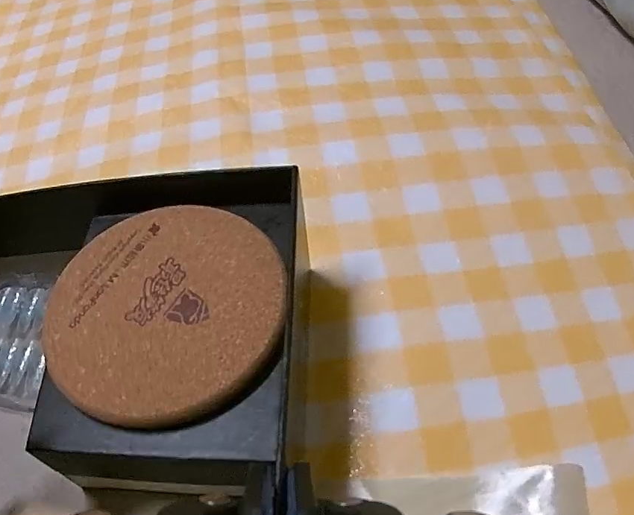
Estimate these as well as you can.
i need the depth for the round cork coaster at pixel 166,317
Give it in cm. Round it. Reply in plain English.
The distance from the camera to the round cork coaster at pixel 166,317 is 19 centimetres.

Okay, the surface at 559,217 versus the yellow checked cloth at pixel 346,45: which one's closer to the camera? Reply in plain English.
Between the surface at 559,217 and the yellow checked cloth at pixel 346,45, the one that comes first in depth is the surface at 559,217.

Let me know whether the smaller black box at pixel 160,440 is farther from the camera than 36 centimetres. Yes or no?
no

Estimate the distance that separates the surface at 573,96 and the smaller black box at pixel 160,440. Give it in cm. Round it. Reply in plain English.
The straight-line distance between the surface at 573,96 and the smaller black box at pixel 160,440 is 34 centimetres.

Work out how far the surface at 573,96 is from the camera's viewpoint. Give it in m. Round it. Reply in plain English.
The surface at 573,96 sits 0.35 metres from the camera.

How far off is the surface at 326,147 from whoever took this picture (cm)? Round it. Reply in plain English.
The camera is separated from the surface at 326,147 by 32 centimetres.

